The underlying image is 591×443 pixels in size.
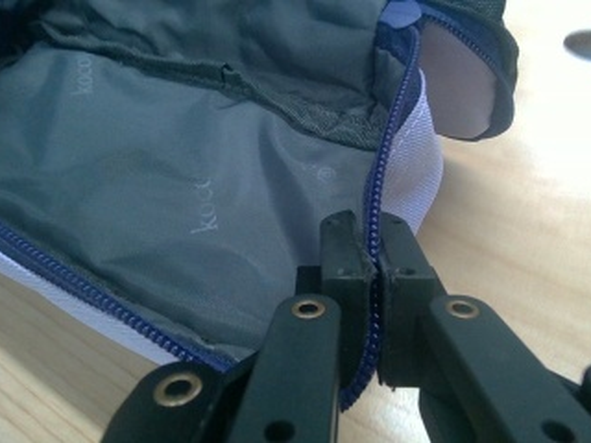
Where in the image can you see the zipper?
(379,165)

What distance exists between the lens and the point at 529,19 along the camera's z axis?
0.29 metres

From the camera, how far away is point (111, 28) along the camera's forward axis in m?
0.18

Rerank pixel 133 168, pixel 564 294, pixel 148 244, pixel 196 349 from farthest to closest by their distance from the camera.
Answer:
pixel 564 294 → pixel 133 168 → pixel 148 244 → pixel 196 349

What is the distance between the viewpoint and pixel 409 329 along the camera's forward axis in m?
0.07

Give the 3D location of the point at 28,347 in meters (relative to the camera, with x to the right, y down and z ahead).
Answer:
(-0.116, 0.055, 0.184)

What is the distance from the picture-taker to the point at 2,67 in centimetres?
18.4

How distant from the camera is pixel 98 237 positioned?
0.388 feet

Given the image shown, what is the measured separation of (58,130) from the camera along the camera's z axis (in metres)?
0.16

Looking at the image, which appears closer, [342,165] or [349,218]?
[349,218]

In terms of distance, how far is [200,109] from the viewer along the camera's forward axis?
154mm

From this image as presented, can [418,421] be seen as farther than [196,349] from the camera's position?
Yes

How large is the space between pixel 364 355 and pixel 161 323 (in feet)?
0.16

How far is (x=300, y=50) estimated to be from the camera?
5.81 inches

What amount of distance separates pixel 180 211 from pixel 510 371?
3.81 inches

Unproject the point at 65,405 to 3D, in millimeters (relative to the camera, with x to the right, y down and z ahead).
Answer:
(-91, 73, 166)

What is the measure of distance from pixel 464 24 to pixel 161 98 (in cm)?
11.6

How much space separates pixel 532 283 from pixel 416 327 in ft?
0.40
